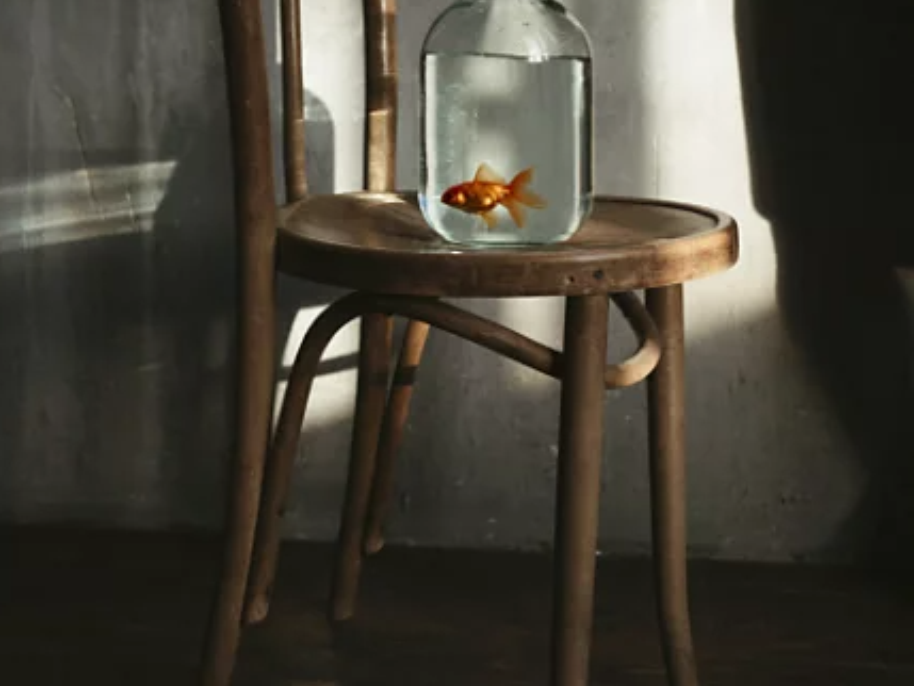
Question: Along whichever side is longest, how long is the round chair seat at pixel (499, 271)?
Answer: That's around 0.38m.

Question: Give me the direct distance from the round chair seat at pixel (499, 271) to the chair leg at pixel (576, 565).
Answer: Straight line: 0.25m.

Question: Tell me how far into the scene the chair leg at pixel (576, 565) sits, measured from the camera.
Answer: 1.88m.

